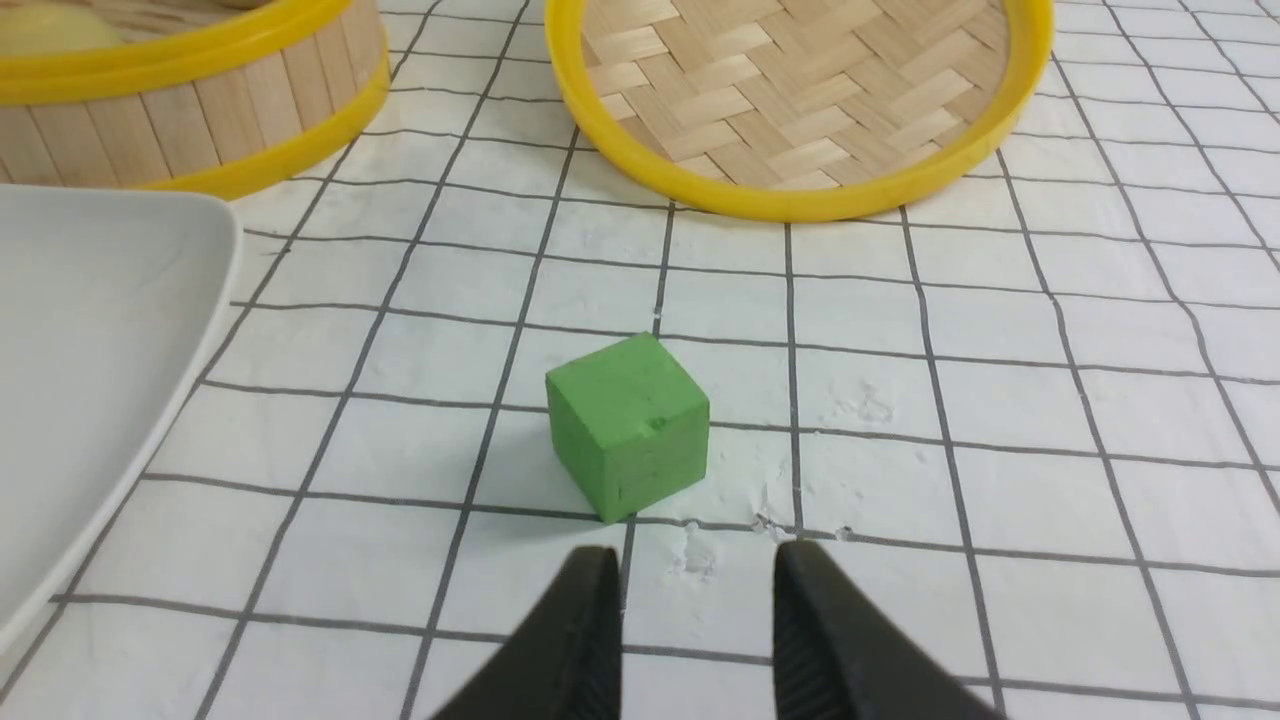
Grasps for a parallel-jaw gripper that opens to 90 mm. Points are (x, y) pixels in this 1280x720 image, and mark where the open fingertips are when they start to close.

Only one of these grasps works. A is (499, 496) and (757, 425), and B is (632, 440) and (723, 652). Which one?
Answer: A

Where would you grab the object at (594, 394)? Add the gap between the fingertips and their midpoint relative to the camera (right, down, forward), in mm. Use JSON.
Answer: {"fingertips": [[490, 411], [775, 493]], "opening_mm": 90, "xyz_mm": [-9, 22, 268]}

